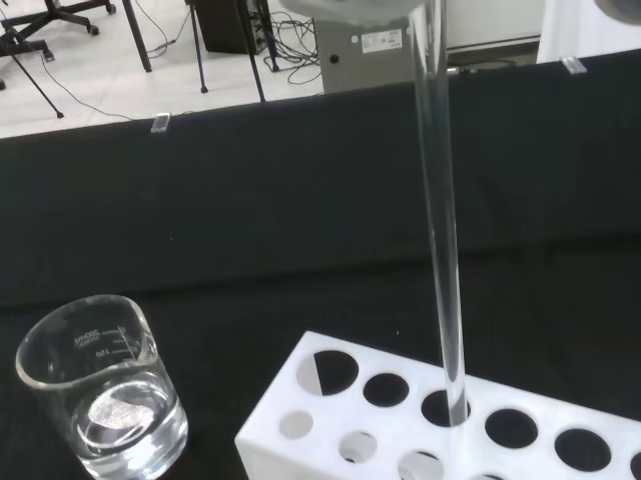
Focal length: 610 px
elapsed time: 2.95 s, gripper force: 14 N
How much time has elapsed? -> 2.95 s
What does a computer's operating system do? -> It manages the computer's hardware and lets other programs run on it.
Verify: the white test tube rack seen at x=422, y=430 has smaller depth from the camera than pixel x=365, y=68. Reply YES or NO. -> YES.
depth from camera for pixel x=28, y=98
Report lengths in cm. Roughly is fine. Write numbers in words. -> Two hundred eighty-nine centimetres.
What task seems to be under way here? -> Putting a glass tube into or taking it out of a rack
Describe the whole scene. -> A clear glass tube stands upright at one of the round holes in a white rack, on a surface covered with black cloth. A glass beaker with some clear liquid sits to the left. Behind the table are a pale floor, cables, stand legs and the base of an office chair.
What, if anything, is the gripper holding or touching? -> It appears to be holding a long, clear glass tube.
